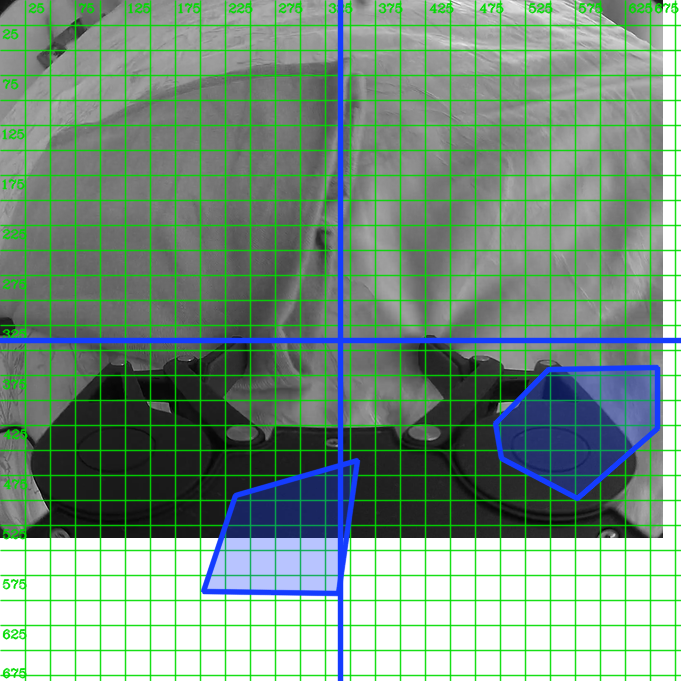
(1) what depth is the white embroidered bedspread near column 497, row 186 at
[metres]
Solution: 0.151 m
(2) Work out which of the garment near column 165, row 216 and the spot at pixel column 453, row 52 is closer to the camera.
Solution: the garment near column 165, row 216
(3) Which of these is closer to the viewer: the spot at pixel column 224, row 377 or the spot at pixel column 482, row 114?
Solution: the spot at pixel column 224, row 377
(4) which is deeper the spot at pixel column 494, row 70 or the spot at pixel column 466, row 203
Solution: the spot at pixel column 494, row 70
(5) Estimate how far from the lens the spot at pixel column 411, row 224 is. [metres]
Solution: 0.159 m
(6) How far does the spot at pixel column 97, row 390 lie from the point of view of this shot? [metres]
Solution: 0.064 m
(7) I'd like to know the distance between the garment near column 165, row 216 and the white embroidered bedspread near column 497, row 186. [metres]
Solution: 0.202 m
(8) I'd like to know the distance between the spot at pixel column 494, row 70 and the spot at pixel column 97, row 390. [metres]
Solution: 0.320 m
